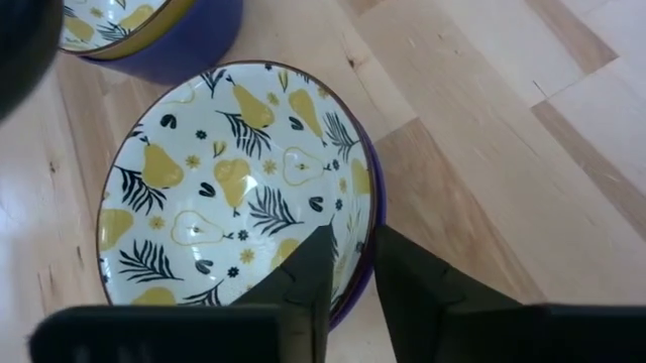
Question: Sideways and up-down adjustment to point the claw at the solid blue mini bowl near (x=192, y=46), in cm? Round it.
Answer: 9 left; 7 up

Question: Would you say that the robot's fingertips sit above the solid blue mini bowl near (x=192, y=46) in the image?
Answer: no

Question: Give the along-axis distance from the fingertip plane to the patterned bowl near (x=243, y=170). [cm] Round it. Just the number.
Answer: 7

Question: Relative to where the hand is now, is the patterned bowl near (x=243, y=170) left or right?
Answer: left

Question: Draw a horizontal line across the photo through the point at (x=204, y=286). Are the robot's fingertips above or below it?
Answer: above

